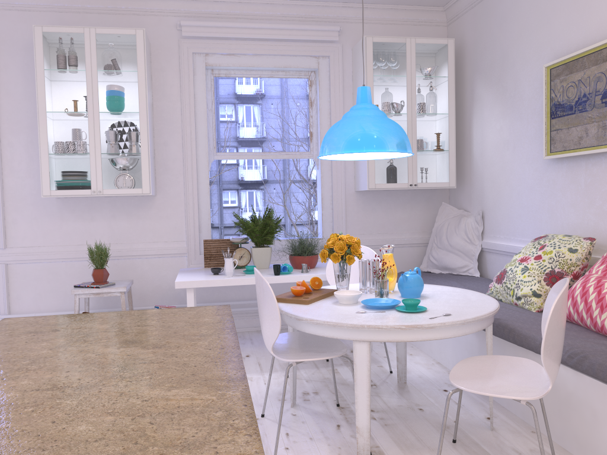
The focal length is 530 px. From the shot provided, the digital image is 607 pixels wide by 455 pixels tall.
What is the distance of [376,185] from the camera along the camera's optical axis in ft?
14.9

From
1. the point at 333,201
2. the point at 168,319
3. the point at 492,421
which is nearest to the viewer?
the point at 168,319

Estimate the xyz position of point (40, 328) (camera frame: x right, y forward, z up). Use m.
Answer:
(-0.70, 1.39, -0.27)

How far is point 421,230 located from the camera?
16.6ft

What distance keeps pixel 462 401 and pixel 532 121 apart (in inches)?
81.0

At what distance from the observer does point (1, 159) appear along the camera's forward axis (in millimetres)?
4352

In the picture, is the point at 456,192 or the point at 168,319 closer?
the point at 168,319

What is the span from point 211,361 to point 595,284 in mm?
2212

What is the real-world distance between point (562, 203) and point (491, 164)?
3.04 ft

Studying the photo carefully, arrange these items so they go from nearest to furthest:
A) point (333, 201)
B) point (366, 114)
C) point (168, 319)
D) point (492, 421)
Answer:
point (168, 319), point (492, 421), point (366, 114), point (333, 201)

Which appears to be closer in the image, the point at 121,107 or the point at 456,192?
the point at 121,107

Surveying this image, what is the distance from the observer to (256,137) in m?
4.87

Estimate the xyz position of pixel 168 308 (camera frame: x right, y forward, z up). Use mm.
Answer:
(-414, 1607, -249)

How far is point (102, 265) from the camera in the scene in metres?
4.07

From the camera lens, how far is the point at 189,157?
462 centimetres

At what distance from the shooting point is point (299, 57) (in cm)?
479

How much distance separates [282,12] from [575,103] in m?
2.64

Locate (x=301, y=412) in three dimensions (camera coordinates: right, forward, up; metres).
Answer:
(-0.01, 2.89, -1.02)

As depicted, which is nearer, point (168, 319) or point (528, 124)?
point (168, 319)

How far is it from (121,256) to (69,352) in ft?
11.6

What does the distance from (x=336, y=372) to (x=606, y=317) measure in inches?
66.8

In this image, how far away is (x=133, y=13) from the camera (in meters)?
4.48

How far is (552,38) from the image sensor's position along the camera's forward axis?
3.52 m
